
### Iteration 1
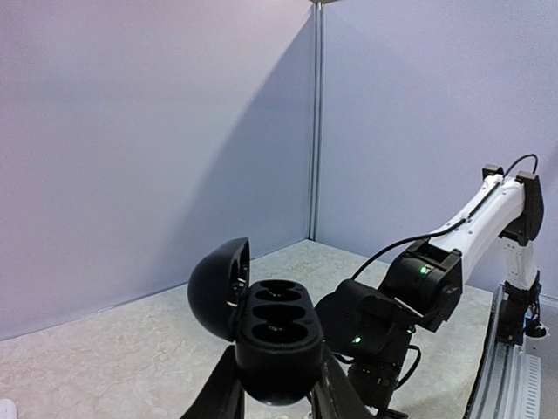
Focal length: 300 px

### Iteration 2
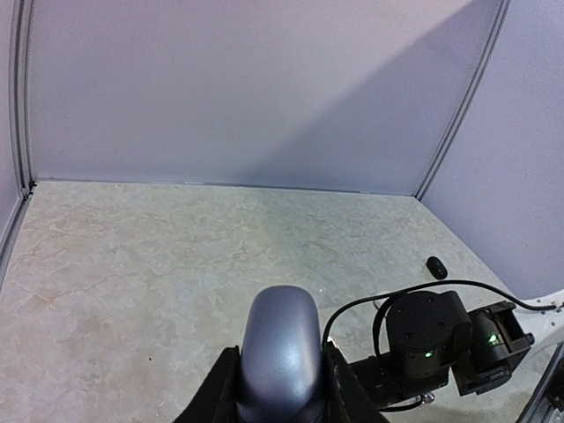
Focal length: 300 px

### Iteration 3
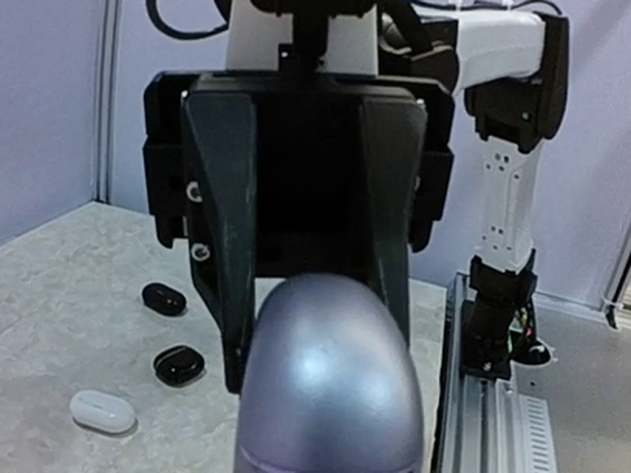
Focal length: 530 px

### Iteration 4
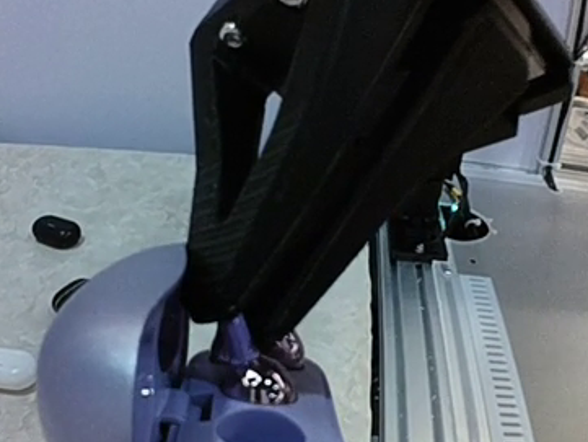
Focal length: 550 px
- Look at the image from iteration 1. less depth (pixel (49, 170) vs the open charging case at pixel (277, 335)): The open charging case at pixel (277, 335).
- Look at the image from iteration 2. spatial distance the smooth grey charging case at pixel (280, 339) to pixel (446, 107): 100.1 cm.
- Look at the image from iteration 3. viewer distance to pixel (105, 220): 91.6 cm.
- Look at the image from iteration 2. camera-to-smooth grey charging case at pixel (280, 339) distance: 8.3 cm.
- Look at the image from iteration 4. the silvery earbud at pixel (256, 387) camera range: 8.8 cm.
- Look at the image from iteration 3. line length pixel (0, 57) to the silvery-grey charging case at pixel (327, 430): 84.9 cm.
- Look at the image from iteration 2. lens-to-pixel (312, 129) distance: 70.0 cm.
